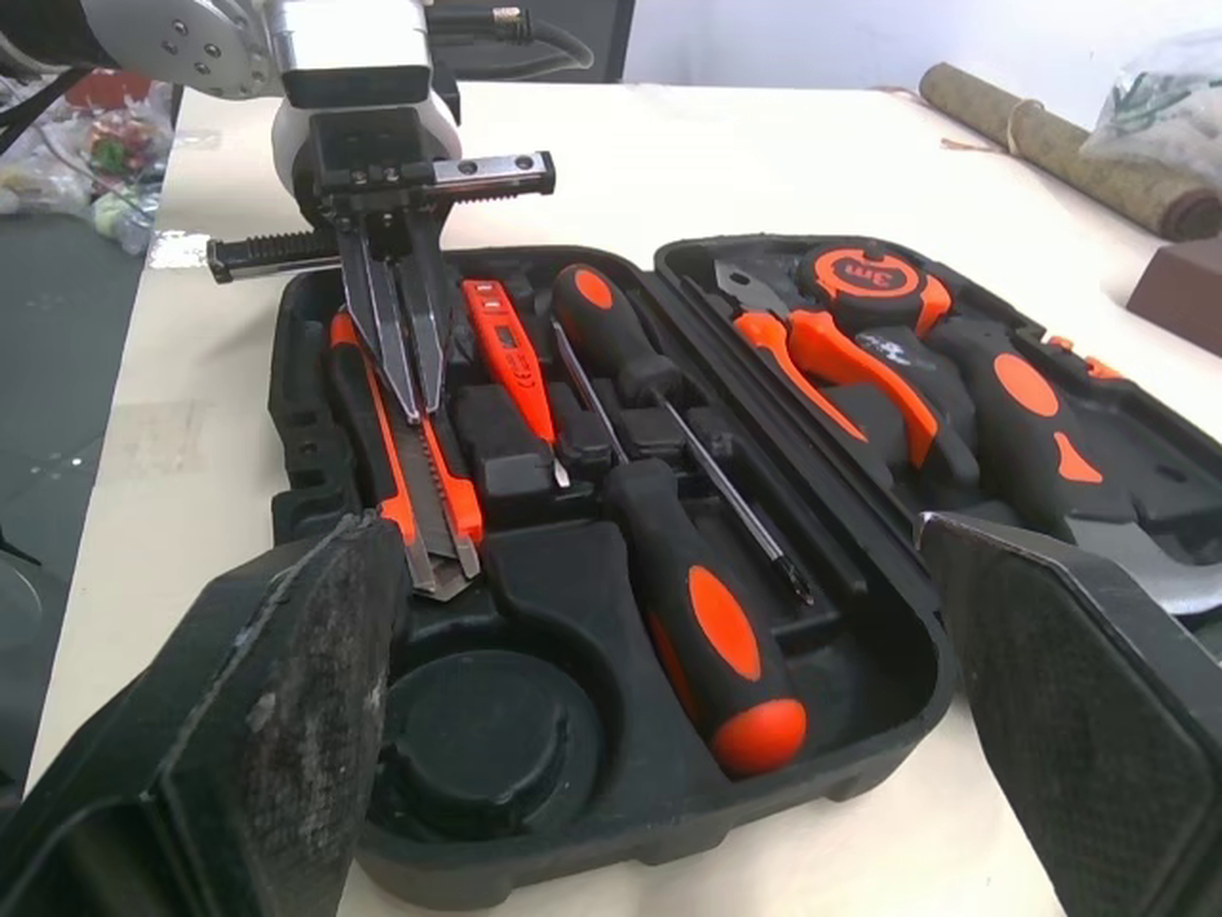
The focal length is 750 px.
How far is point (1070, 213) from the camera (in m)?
0.574
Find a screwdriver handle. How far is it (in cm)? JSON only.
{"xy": [592, 306], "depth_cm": 29.5}
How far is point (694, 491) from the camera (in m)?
0.235
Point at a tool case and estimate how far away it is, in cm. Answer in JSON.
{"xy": [545, 755], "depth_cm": 15.9}
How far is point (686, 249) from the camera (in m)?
0.356
